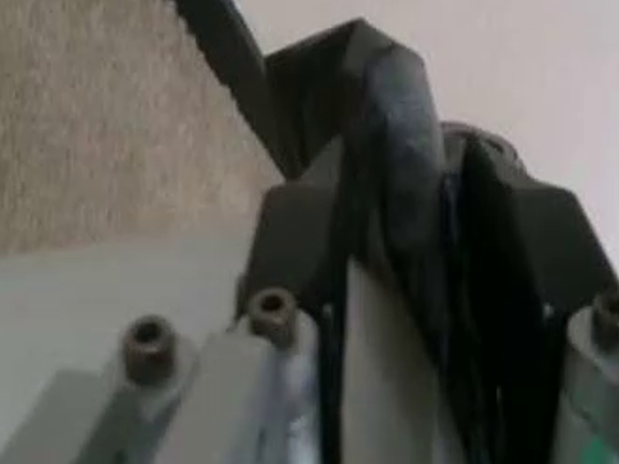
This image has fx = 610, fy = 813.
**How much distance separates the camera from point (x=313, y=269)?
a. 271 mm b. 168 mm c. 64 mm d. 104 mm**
d.

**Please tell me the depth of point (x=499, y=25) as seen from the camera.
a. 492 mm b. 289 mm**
a.

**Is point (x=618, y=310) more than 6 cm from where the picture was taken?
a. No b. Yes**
b.

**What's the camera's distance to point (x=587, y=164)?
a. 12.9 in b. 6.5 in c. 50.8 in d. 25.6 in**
d.

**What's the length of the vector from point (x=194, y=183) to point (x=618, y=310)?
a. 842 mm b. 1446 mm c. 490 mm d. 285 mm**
c.

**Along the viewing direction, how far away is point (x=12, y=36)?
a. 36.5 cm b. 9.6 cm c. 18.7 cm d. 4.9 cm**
a.

